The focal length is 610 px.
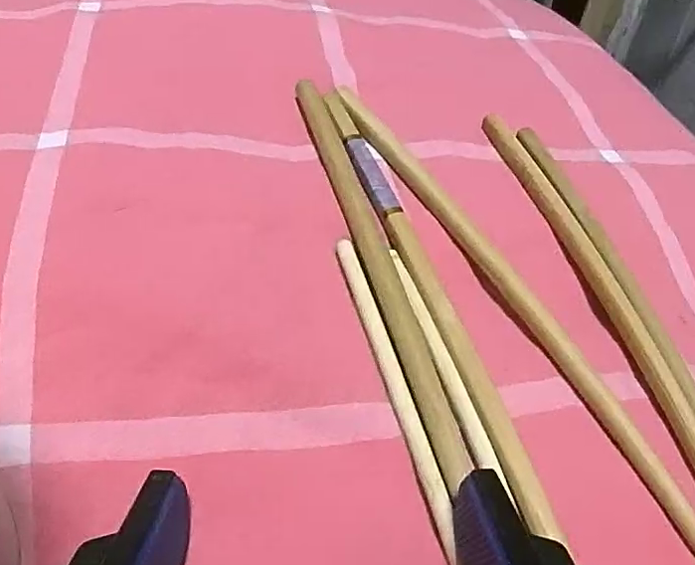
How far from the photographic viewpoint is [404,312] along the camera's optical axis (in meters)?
0.16

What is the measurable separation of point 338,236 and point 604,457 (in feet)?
0.32

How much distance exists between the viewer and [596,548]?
0.12 metres

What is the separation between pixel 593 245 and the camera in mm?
193

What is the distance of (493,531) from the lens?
0.09 m

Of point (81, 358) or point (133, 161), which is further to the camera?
point (133, 161)

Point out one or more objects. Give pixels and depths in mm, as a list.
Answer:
- pink checked cloth (135, 257): 155 mm

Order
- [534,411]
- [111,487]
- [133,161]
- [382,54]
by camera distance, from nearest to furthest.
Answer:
[111,487], [534,411], [133,161], [382,54]

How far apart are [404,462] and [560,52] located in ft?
0.83

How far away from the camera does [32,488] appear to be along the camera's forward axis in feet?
0.37

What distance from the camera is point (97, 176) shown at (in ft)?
0.56

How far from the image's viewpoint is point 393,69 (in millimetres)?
249

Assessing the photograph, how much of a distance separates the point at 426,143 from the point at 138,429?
14.4cm

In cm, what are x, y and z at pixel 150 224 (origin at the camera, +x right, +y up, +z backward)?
(-5.5, 1.7, -16.4)

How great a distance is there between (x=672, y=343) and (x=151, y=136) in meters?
0.18

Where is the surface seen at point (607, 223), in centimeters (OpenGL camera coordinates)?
(9.5, 2.3, -20.9)

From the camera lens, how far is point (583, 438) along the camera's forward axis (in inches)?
5.72

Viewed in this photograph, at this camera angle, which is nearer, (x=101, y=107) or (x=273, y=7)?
(x=101, y=107)
